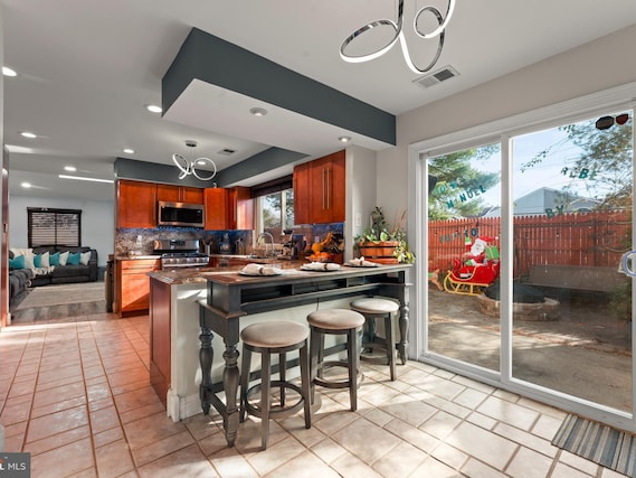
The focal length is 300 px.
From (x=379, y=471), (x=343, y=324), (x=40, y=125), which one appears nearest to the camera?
(x=379, y=471)

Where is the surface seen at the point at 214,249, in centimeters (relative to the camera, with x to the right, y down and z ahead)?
(-220, 21, 630)

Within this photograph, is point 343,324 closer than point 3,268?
Yes

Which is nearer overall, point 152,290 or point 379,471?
point 379,471

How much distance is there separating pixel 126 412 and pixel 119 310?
123 inches

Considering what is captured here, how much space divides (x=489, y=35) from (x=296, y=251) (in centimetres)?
330

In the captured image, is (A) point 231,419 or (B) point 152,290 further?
(B) point 152,290

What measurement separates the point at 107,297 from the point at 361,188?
459 cm

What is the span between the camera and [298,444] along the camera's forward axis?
176 cm

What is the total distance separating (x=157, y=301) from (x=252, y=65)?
6.23 ft

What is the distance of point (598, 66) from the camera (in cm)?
201

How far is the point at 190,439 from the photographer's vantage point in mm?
1808

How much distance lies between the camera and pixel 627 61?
1.91 metres

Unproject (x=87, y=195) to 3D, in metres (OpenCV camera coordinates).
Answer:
(-6.86, -1.30, 8.82)

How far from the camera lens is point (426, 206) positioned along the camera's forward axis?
3.03m

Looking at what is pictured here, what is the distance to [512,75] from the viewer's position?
2.40 m

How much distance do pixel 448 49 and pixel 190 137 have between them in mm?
3175

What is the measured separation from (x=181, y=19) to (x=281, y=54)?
2.14 feet

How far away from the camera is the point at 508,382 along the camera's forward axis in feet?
8.03

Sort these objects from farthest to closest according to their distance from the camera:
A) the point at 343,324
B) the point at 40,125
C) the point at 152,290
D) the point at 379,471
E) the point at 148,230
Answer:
1. the point at 148,230
2. the point at 40,125
3. the point at 152,290
4. the point at 343,324
5. the point at 379,471

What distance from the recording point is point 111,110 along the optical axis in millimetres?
3094

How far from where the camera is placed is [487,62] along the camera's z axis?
227 cm

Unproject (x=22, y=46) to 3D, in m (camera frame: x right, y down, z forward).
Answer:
(-2.05, -1.33, 2.04)
